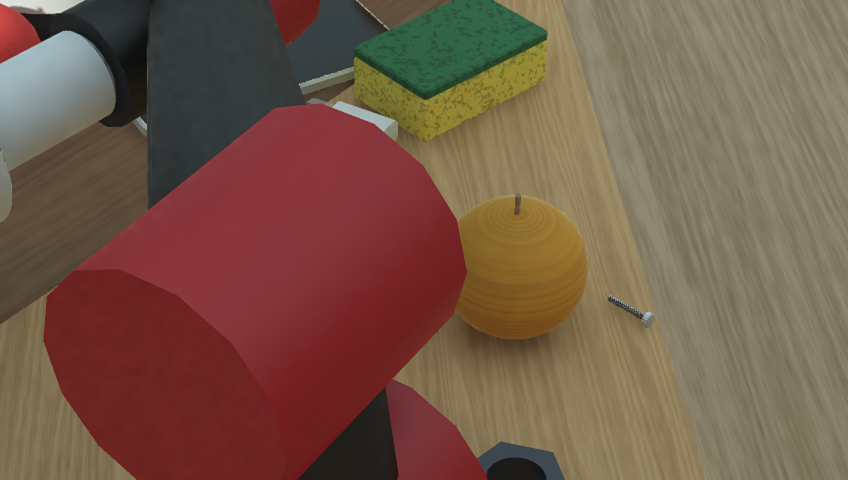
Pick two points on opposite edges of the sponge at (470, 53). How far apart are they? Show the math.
Actual span ≈ 10.0 cm
Endpoints: (368, 105), (532, 23)
Span in the image = √((532 − 368)² + (105 − 23)²) = 183 px
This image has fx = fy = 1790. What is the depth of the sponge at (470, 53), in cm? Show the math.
Depth = focal length × actual span / span in the image = 1790 × 10.0 / 183 = 97.8 cm
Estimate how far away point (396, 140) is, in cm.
94.7
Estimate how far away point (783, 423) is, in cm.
167.9
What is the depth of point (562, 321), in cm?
80.9
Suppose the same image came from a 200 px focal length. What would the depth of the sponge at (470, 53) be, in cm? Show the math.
Depth = focal length × actual span / span in the image = 200 × 10.0 / 183 = 10.9 cm
